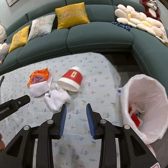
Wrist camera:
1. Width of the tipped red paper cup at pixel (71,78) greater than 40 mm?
Yes.
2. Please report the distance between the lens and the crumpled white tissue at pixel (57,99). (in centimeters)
Close to 26.0 cm.
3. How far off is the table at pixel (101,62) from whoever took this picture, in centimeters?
The depth is 34.2 cm.
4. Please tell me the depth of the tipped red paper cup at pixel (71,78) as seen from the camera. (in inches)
It's about 10.7 in away.
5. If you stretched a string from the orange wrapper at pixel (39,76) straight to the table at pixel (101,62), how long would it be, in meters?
I'd say 0.301 m.
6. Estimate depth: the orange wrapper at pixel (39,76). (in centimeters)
36.1 cm, roughly.
